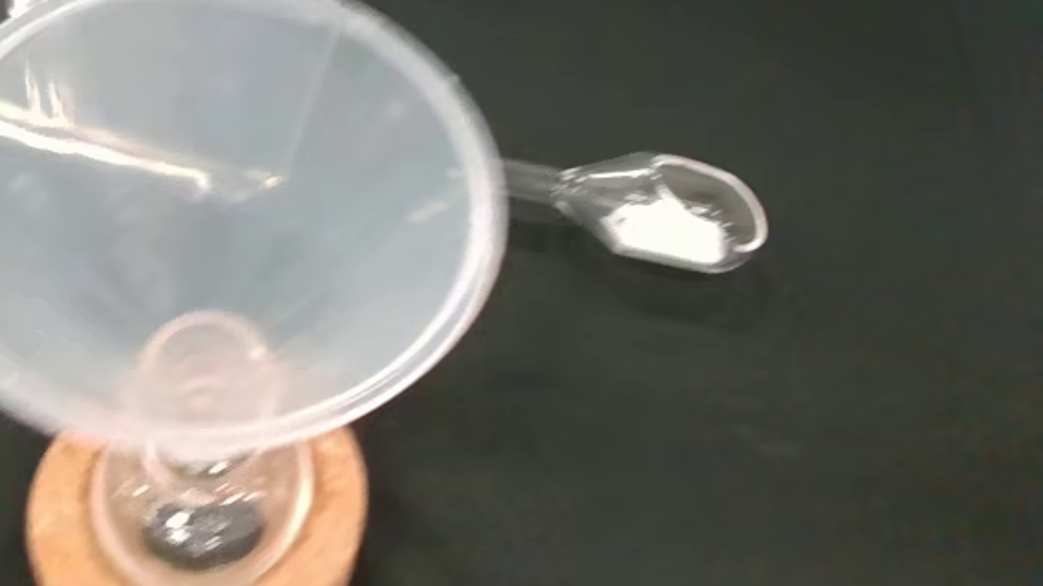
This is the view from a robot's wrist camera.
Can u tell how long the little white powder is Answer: I make the little white powder about 4.1 centimeters.
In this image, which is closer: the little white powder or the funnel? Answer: The nearer one is the funnel.
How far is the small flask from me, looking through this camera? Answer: The depth is 25.7 centimeters.
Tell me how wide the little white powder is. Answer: I'd say 1.9 centimeters.
